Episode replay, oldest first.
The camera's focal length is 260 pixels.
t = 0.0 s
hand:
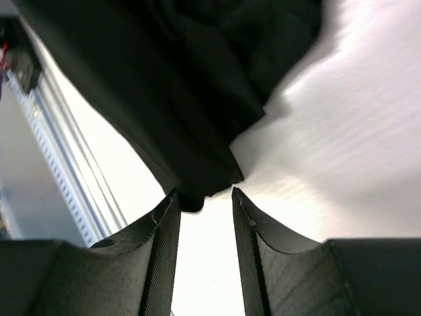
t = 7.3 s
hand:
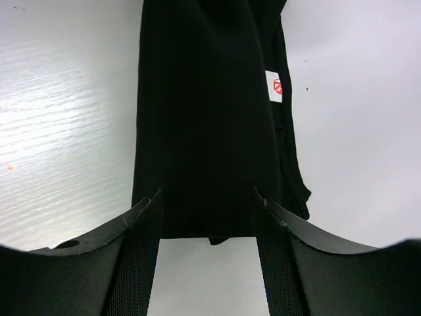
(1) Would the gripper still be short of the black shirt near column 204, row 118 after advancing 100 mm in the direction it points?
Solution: No
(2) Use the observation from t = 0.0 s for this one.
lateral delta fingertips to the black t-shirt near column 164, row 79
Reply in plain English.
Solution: The off-center distance of the black t-shirt near column 164, row 79 from the gripper centerline is 25 mm to the left.
